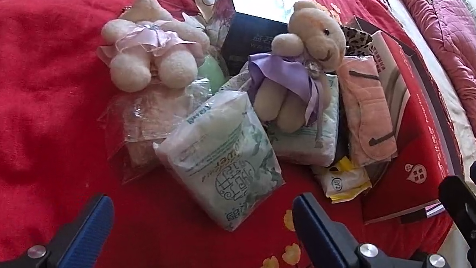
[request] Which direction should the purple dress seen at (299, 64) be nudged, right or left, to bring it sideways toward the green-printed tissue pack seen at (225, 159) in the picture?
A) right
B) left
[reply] B)
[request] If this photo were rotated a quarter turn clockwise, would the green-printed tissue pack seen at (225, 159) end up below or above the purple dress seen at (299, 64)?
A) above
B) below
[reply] A)
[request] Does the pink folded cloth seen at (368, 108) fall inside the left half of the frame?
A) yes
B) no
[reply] B)
